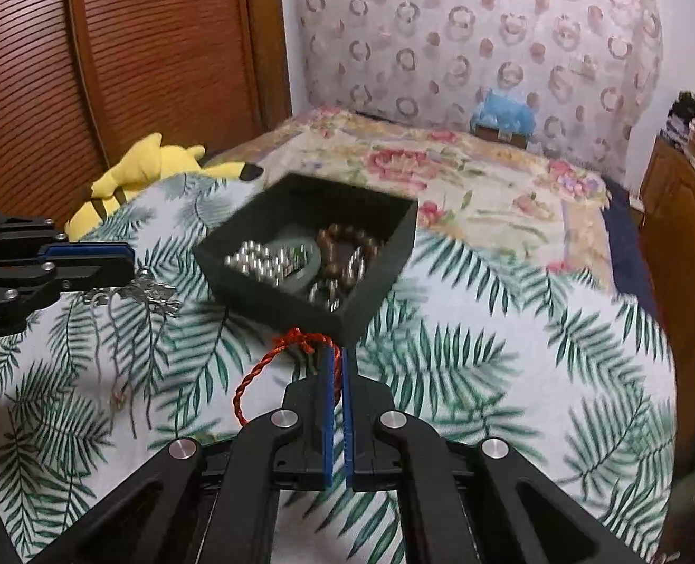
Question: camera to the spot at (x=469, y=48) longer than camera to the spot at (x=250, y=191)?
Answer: Yes.

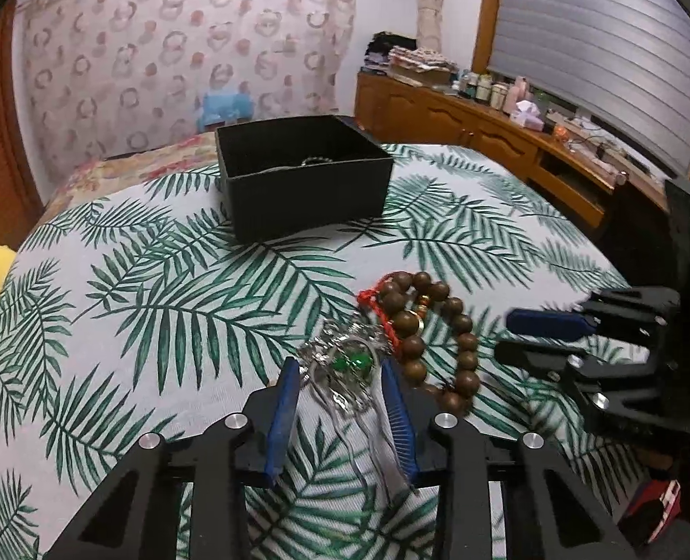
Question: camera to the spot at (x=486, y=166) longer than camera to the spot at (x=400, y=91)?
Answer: No.

